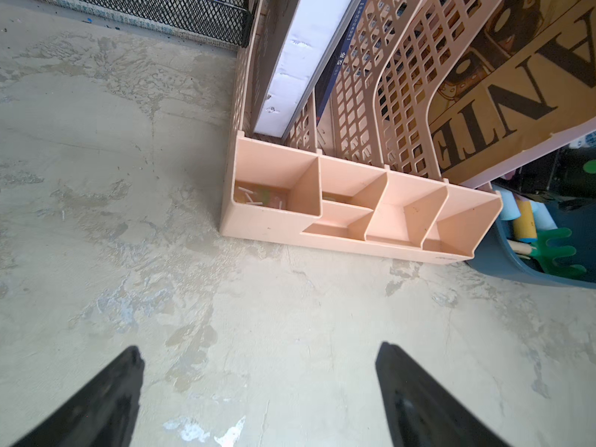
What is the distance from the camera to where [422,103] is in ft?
1.137

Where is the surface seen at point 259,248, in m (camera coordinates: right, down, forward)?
(-0.047, 0.027, 0.294)

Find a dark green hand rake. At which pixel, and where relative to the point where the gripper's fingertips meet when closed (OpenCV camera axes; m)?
(557, 251), offset (0.417, -0.007, 0.363)

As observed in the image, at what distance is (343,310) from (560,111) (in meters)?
0.260

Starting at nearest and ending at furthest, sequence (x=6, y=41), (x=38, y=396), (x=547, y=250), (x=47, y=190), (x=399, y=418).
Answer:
(x=399, y=418), (x=38, y=396), (x=47, y=190), (x=6, y=41), (x=547, y=250)

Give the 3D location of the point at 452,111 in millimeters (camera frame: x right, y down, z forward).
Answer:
(187, -129, 335)

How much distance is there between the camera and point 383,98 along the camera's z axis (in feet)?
1.440

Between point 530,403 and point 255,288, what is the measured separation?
15.13 inches

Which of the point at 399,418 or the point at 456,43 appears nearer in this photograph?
the point at 399,418

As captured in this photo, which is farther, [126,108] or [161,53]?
[161,53]

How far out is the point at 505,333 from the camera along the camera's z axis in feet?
1.299

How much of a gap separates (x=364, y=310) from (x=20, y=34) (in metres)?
0.534

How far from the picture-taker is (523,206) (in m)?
0.454

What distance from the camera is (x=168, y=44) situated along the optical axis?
0.341m

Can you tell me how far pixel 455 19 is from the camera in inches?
12.64

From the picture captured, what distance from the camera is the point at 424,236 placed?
0.323m

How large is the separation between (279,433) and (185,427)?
0.087 metres

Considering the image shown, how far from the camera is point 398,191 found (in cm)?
31.1
